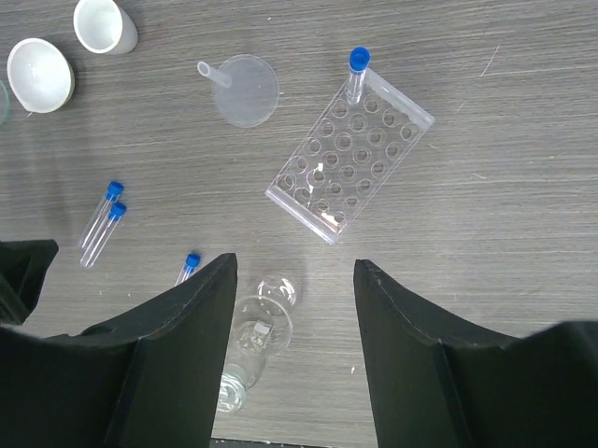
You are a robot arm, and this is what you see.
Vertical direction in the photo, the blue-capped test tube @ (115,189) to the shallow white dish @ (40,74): up.
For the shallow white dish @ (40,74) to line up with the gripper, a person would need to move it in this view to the right.
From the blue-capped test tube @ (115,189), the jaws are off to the right as seen in the photo.
